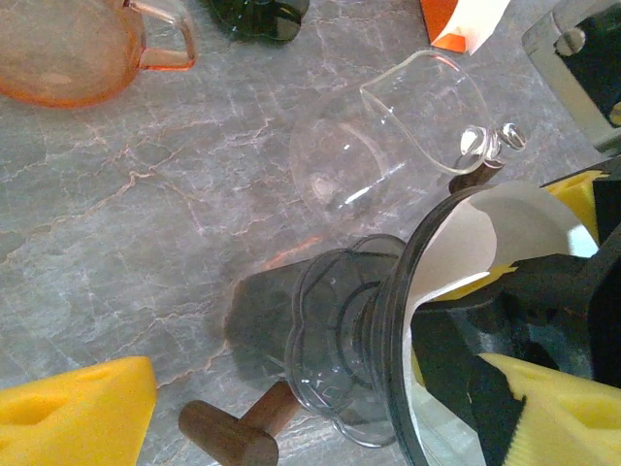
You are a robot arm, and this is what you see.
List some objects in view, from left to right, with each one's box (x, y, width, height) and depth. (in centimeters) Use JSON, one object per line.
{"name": "orange glass mug", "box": [0, 0, 196, 108], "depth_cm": 23.2}
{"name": "clear glass cup", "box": [290, 50, 234, 184], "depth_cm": 23.1}

